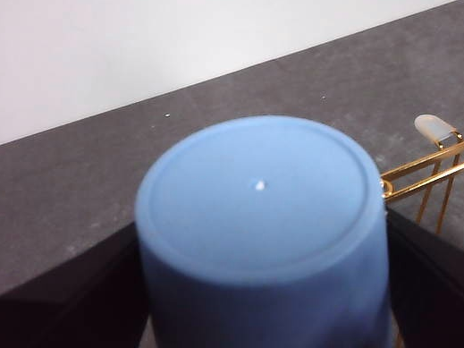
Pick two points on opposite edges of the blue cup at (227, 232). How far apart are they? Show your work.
True span ≈ 5.3 cm
Edges: (138, 233), (384, 231)
Span in pixels = √((384 - 138)² + (233 - 231)²) = 246 px
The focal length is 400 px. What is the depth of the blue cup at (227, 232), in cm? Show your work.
Depth = focal length · true span / span in pixels = 400 · 5.3 / 246 = 8.6 cm
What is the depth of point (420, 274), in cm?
9.7
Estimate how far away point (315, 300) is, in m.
0.078
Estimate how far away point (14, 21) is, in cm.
47.9
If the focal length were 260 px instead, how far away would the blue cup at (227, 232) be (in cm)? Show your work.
Depth = focal length · true span / span in pixels = 260 · 5.3 / 246 = 5.6 cm
